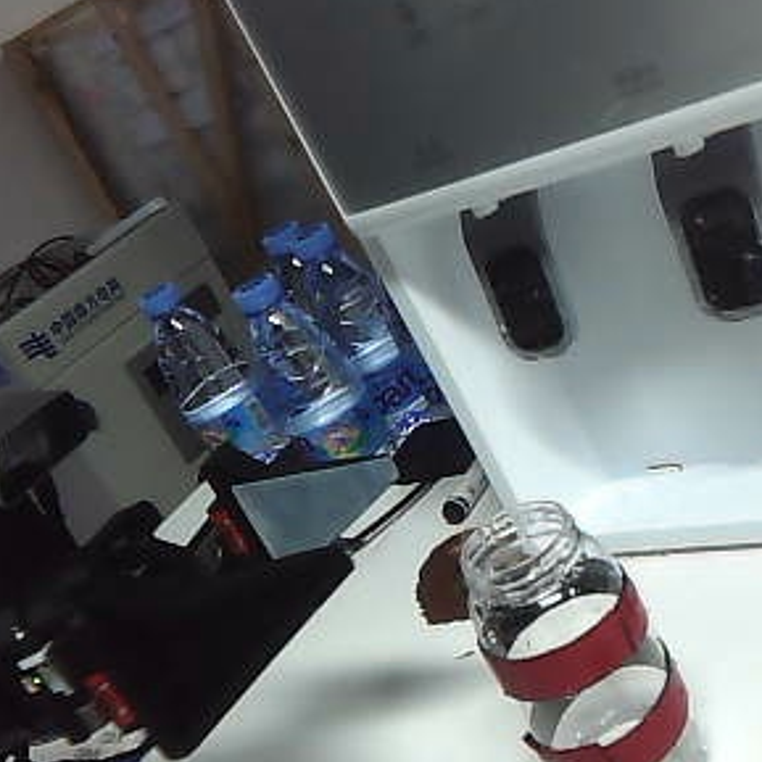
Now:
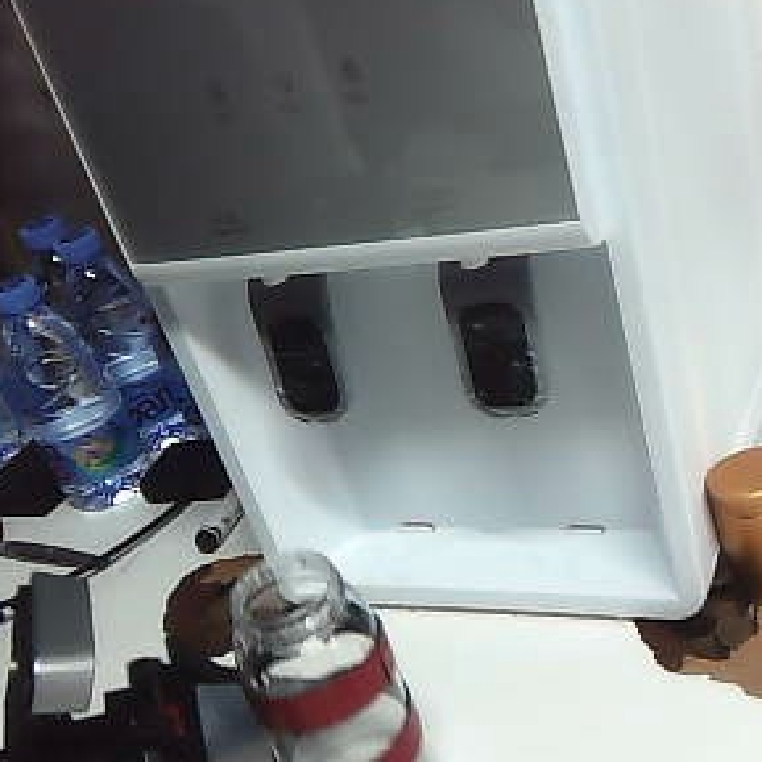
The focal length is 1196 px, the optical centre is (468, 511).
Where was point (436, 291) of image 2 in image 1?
[652, 189]
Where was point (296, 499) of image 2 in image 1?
[534, 452]
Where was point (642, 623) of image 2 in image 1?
out of view
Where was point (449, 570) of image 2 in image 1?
[699, 507]
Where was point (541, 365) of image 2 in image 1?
out of view
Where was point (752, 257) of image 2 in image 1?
out of view
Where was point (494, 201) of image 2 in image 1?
[703, 70]
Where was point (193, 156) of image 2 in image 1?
[391, 88]
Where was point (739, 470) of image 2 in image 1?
out of view
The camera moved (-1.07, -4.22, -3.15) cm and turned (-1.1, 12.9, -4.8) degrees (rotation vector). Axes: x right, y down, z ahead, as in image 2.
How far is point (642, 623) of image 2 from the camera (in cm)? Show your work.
In image 1: out of view, so can't triangulate
Estimated depth ≈ 59.4 cm
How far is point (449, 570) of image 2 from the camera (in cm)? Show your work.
In image 1: (699, 507)
Lens distortion: small
Corrected for the turn = (699, 507) rotated by (1.1, -12.9, 4.8) degrees = (428, 492)
Shift in y = 492 - 570 = -78 px
Pixels from centre = 492 - 511 = -19 px
Depth = (focal length · move down - pixels from centre · move ahead) / shift = (1196 · (-4.22) - (-19) · (-3.15)) / (-78) = (-5047.12 - 59.85) / (-78) = -5106.97 / (-78) = 65.5 cm
